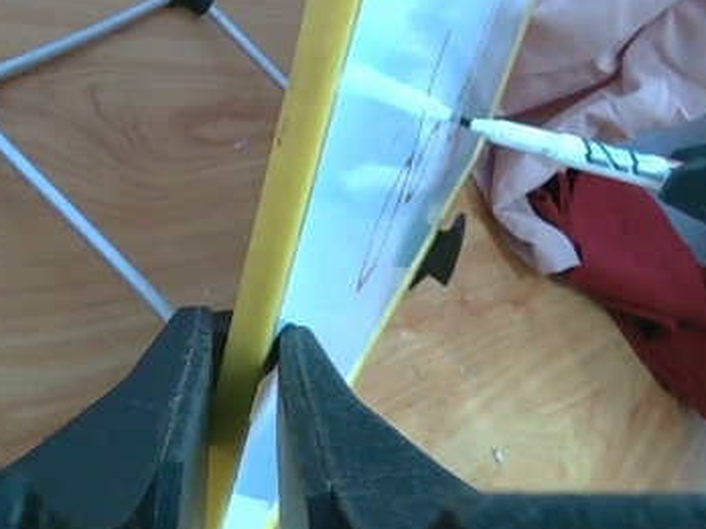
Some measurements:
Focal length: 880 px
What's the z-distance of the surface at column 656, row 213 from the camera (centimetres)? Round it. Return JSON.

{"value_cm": 61}

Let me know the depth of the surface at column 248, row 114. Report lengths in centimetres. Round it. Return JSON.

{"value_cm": 36}

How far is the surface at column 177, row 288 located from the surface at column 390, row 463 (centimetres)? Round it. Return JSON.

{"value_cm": 20}

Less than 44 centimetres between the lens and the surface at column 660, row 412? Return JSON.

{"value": false}

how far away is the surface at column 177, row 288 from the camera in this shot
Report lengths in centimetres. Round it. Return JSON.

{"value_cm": 28}

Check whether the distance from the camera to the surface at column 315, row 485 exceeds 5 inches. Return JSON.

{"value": false}

